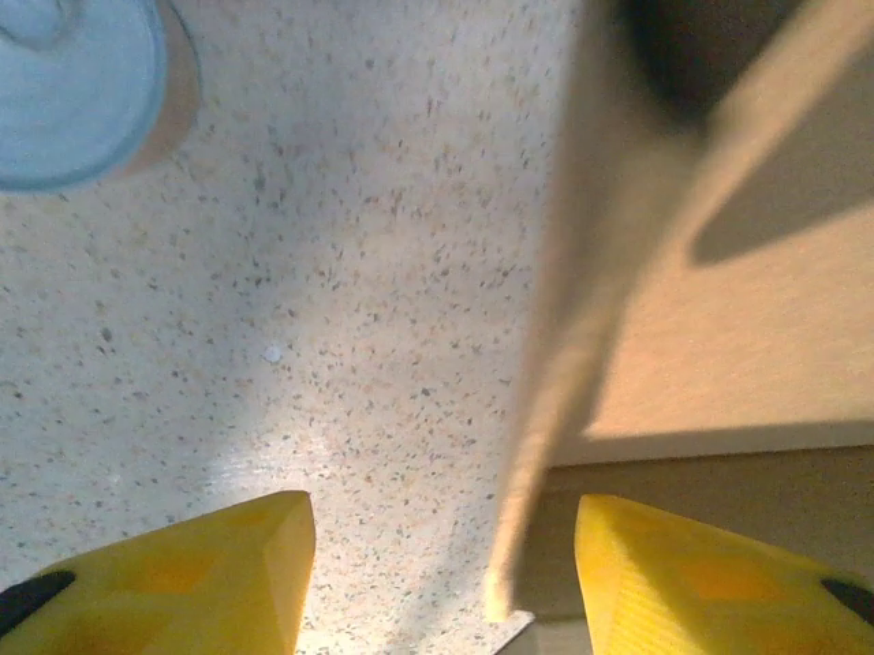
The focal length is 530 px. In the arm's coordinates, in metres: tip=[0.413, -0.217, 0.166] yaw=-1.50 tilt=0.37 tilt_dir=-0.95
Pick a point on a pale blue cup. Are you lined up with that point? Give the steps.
Pale blue cup: pixel (66, 79)
Going straight down, the gripper lands at: (338, 312)
Gap right in the picture ~ -0.071 m
Gap up in the picture ~ 0.081 m
Picture right, in the arm's axes = (cos(yaw), sin(yaw)) = (cos(-1.50), sin(-1.50)) = (0.071, -0.997)
Picture up, in the arm's axes = (-sin(yaw), cos(yaw)) = (0.997, 0.071)
Move = gap right * picture right + gap up * picture up = -0.071 * (0.071, -0.997) + 0.081 * (0.997, 0.071) = (0.076, 0.077) m
Goal = tip + move = (0.413, -0.217) + (0.076, 0.077) = (0.489, -0.140) m
Distance to move = sqrt(0.076**2 + 0.077**2) = 0.108 m
Lined up (within 0.02 m)? 0.108 >= 0.02, so no
